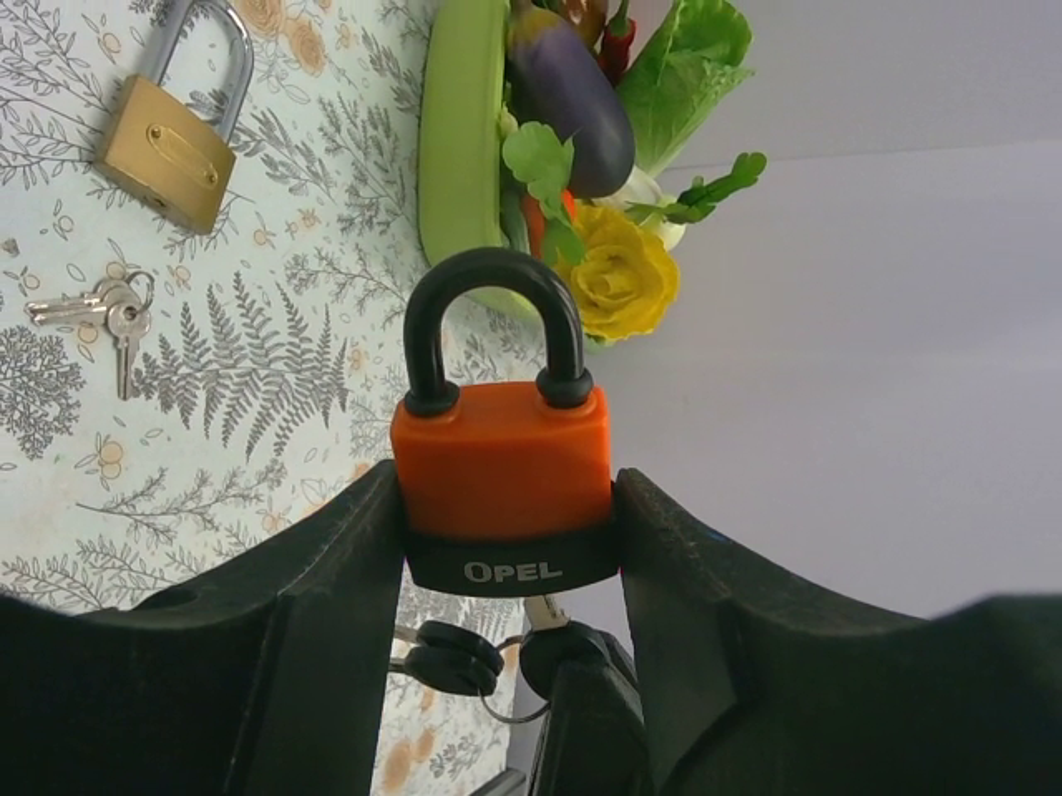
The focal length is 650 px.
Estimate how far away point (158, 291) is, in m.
0.300
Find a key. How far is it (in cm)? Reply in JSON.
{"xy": [126, 315], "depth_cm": 28.3}
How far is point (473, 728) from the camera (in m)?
0.628
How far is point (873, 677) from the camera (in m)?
0.045
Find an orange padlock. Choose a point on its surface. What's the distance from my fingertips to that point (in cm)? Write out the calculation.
Where the fingertips would meet: pixel (512, 482), depth ≈ 14.9 cm
Orange padlock: pixel (503, 465), depth ≈ 12.5 cm
Ahead = object depth - fingertip depth = 12.5 - 14.9 = -2.4 cm
Right of the fingertips ≈ -0.1 cm
Down from the fingertips ≈ -0.6 cm
Total distance = √(ahead² + right² + down²) = √((-2.4)² + (-0.1)² + (-0.6)²) = 2.5 cm
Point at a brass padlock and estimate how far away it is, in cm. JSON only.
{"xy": [163, 156], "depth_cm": 28.3}
